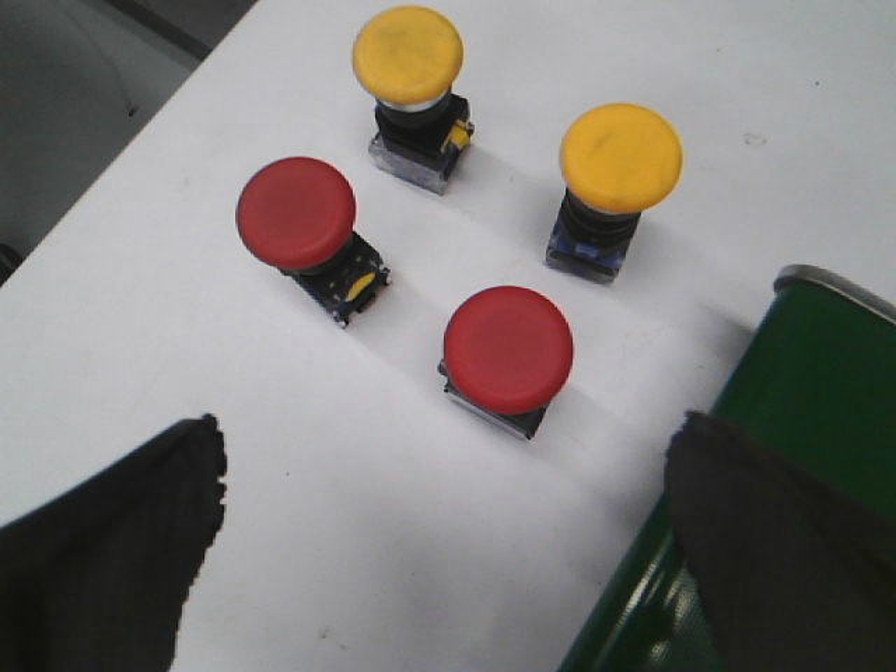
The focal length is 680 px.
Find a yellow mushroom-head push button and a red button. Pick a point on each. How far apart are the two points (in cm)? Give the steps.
Yellow mushroom-head push button: pixel (620, 153), depth: about 21.6 cm
Red button: pixel (508, 339), depth: about 20.0 cm
Offset in the image plane: about 6.8 cm
Depth offset = 21.6 - 20.0 = 1.6 cm
Straight-line distance = sqrt(offset in the image plane^2 + depth offset^2) = sqrt(6.8^2 + 1.6^2) = 7.0 cm
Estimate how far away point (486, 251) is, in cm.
28.8
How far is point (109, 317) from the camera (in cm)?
28.9
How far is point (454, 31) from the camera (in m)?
0.234
